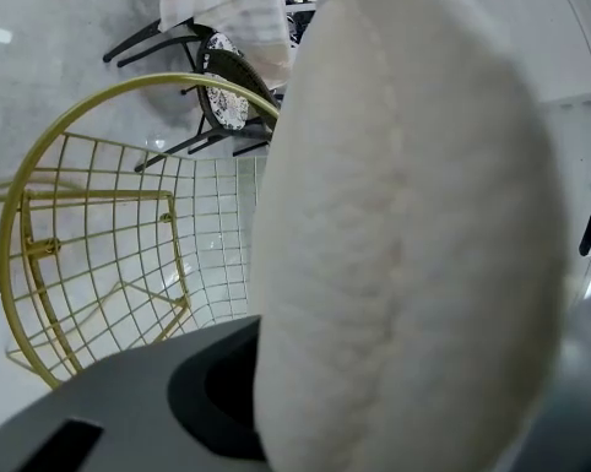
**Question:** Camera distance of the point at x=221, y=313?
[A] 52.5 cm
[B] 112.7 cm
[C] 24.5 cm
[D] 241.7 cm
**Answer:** B

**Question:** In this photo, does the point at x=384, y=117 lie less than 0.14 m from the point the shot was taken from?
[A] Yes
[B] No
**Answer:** A

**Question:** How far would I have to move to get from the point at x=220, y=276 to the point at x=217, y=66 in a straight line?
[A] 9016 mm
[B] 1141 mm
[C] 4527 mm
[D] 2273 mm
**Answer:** B

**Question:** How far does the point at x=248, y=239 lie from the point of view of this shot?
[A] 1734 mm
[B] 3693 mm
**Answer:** A

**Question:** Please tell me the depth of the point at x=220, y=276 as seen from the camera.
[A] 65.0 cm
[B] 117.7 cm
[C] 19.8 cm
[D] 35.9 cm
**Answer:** B

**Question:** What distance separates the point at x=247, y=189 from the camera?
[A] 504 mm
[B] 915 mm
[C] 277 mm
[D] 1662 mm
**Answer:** D

